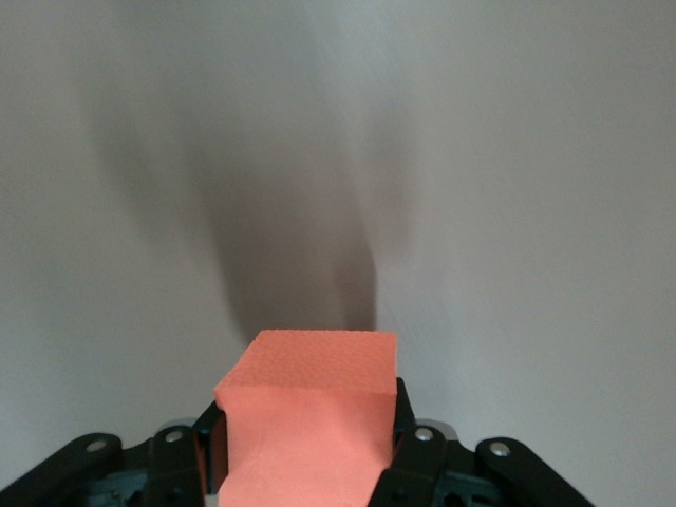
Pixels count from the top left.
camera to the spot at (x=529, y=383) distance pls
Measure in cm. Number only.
21.7
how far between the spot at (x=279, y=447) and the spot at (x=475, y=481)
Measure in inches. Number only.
2.4
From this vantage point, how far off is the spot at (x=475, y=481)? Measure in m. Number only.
0.103
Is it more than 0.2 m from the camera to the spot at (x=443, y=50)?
No.
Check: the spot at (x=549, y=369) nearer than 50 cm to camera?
Yes.
